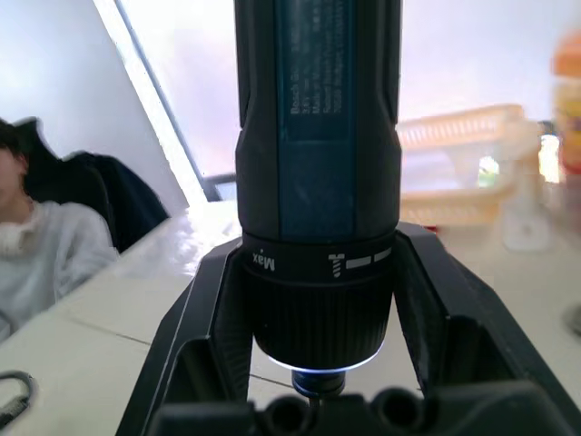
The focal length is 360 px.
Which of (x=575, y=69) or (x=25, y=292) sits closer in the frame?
(x=575, y=69)

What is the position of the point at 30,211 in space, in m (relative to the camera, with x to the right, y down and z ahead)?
(-0.625, -0.018, 0.841)

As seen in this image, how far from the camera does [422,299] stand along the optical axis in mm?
67

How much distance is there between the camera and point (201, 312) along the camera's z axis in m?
0.06

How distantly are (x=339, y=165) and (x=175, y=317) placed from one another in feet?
0.14

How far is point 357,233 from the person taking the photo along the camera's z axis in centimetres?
7.1

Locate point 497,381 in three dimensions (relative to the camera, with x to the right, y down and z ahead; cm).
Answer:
(3.5, 2.8, 5.9)

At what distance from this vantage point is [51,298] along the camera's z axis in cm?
67.8

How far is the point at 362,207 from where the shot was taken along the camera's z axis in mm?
70

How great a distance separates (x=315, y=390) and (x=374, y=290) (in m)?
0.03

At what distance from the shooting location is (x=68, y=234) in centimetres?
86.9

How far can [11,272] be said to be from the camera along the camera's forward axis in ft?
2.59

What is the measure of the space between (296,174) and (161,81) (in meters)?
1.01

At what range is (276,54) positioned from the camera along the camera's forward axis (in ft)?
0.21

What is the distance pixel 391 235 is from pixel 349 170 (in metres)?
0.02

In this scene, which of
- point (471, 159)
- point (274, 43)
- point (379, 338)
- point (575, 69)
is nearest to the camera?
point (274, 43)

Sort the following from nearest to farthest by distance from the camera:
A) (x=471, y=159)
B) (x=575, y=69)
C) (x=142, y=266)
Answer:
(x=575, y=69), (x=471, y=159), (x=142, y=266)

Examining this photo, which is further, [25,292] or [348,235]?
[25,292]

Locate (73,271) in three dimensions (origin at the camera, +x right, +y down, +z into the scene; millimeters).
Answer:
(-455, 111, 738)

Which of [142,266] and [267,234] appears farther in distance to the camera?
[142,266]

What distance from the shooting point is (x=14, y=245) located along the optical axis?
80.3 cm

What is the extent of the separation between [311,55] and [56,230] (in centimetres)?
98.5
